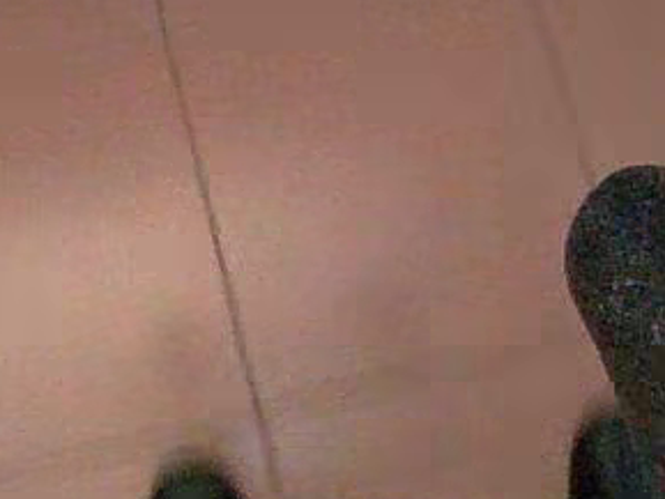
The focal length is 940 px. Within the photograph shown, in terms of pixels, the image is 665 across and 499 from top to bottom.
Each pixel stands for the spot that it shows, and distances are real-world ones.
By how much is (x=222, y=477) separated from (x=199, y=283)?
13.6cm

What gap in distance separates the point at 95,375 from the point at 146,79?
22.4cm

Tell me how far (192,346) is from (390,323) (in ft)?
0.48

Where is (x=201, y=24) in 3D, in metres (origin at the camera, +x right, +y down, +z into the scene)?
(-0.101, -0.174, 0.697)

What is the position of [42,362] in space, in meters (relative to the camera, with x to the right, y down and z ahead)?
(-0.209, 0.082, 0.657)

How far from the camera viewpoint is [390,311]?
69.9 centimetres

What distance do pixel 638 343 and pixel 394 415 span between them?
607mm

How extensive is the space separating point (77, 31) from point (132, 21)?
43 mm

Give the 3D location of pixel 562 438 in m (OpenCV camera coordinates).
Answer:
(0.163, 0.134, 0.706)

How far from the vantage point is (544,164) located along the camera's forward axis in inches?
28.68

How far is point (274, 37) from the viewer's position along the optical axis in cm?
70.5

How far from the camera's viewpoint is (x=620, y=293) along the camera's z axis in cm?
9.7

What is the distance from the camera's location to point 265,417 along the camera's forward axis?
26.69 inches

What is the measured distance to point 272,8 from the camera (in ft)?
2.32

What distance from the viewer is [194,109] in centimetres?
69.1

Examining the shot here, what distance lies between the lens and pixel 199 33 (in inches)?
27.42

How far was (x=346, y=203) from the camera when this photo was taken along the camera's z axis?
70.2 cm

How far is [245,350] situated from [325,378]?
62 millimetres
